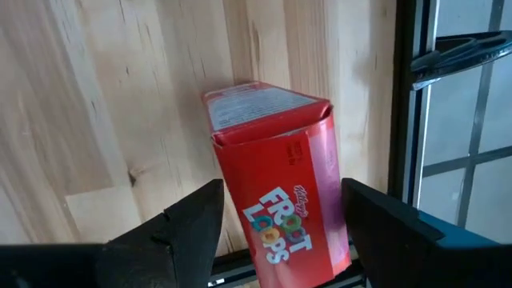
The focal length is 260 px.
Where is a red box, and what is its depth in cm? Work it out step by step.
Position in the image: (273, 122)
Edge pixels: (231, 195), (338, 172)
Apparent span = √((338 − 231)² + (195 − 172)²) = 109 px
Physical span ≈ 3.8 cm
Distance from the camera = focal length × physical span / apparent span = 260 × 3.8 / 109 = 9.1 cm
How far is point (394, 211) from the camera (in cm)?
7.3
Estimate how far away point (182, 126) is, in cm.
19.4
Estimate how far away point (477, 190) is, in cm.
166.7
